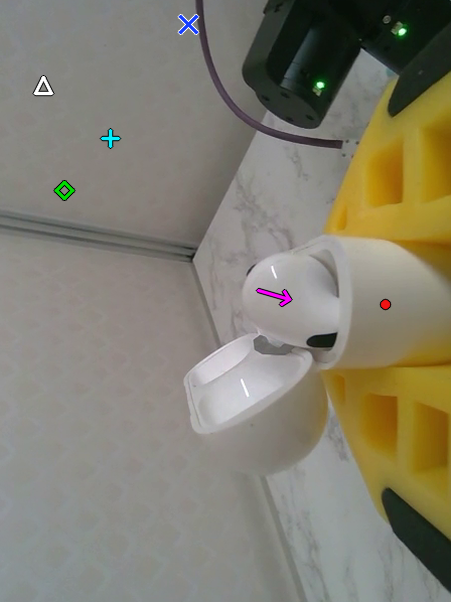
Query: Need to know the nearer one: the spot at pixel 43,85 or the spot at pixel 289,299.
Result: The spot at pixel 289,299
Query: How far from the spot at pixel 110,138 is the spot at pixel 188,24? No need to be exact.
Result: 9 in
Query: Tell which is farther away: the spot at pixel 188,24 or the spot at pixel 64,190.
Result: The spot at pixel 64,190
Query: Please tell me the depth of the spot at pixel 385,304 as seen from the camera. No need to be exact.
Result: 2 in
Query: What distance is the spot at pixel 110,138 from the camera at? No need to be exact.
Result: 29 in
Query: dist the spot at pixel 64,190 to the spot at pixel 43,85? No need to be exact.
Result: 8 in
